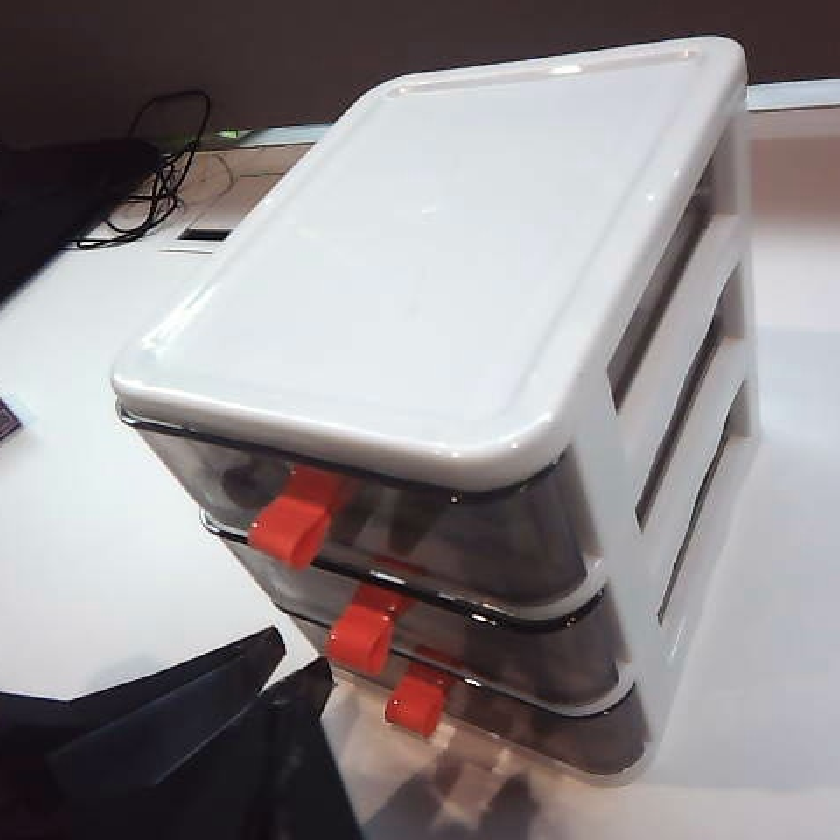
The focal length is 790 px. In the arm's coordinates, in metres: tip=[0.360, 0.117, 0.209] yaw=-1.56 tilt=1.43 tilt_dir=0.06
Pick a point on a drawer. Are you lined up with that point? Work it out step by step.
Drawer: at (492, 350)
Where the gripper would land if lowered vertically: below the image
Offset right in the image ~ 0.030 m
Offset up in the image ~ 0.092 m
Image right, in the arm's axes = (cos(yaw), sin(yaw)) = (cos(-1.56), sin(-1.56)) = (0.011, -1.000)
Image up, in the arm's axes = (-sin(yaw), cos(yaw)) = (1.000, 0.011)
Move = offset right * image right + offset up * image up = 0.030 * (0.011, -1.000) + 0.092 * (1.000, 0.011) = (0.092, -0.029) m
New position = tip + move = (0.360, 0.117) + (0.092, -0.029) = (0.452, 0.088) m
Distance to move = sqrt(0.092**2 + (-0.029)**2) = 0.096 m
Lined up (within 0.02 m)? 0.096 >= 0.02, so no
